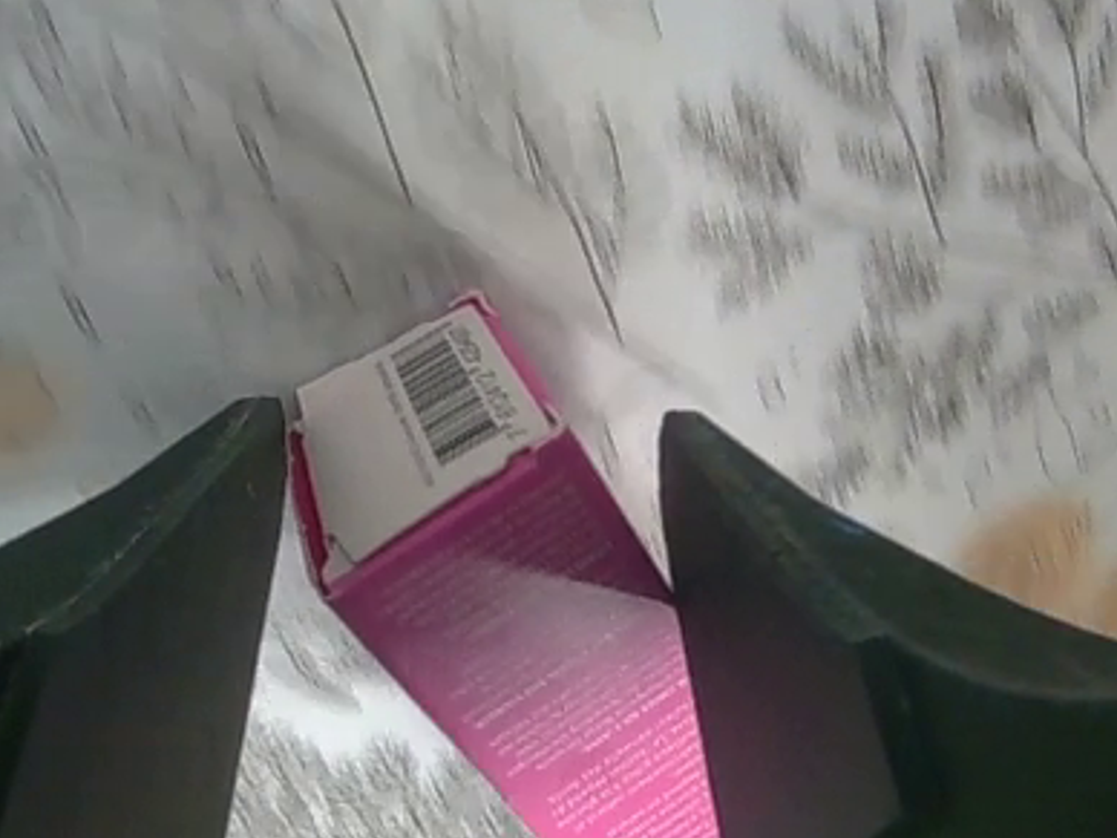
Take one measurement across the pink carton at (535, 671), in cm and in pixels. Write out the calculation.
Physical size ≈ 3.1 cm
Endpoints: (444, 729), (666, 590)
Apparent size = √((666 − 444)² + (729 − 590)²) = 262 px
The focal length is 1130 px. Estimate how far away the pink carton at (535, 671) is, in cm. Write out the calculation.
Distance from the camera = focal length × physical size ÷ apparent size = 1130 × 3.1 ÷ 262 = 13.4 cm
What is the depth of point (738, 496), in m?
0.109
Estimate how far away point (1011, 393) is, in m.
0.204
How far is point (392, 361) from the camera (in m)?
0.148
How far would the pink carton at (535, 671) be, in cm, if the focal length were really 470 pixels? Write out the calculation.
Distance from the camera = focal length × physical size ÷ apparent size = 470 × 3.1 ÷ 262 = 5.6 cm
